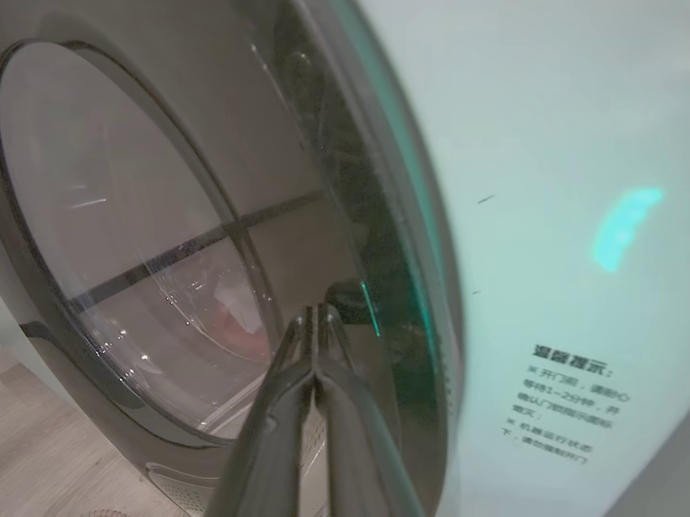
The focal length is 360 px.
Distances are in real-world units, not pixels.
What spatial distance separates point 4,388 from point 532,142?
1155 mm

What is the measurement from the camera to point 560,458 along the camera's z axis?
0.418 feet

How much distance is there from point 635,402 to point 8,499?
900 mm

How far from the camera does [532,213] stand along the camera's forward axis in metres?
0.101

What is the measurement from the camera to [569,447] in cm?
12.4

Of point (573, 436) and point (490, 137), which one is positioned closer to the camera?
point (490, 137)

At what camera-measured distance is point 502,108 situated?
9.4 centimetres

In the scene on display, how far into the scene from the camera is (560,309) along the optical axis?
0.350 feet

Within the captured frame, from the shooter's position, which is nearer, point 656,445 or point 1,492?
point 656,445

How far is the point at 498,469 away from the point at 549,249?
0.095 meters

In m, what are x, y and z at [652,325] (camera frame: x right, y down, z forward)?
(0.082, 0.018, 0.098)

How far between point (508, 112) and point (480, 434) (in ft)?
0.377

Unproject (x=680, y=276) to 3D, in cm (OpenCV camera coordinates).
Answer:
(8.5, 0.5, 9.3)

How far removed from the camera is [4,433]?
0.649 m

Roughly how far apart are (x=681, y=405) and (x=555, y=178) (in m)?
0.075

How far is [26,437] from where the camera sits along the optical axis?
64.6cm

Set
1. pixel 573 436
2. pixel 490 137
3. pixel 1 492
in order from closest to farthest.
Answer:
1. pixel 490 137
2. pixel 573 436
3. pixel 1 492

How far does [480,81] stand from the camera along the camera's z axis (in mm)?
94

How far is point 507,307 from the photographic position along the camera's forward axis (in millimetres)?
112

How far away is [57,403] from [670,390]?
3.362 feet

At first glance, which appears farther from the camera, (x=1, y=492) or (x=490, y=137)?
(x=1, y=492)

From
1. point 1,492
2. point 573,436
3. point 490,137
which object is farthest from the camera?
point 1,492

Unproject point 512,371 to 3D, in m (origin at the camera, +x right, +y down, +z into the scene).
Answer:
(0.055, 0.038, 0.120)
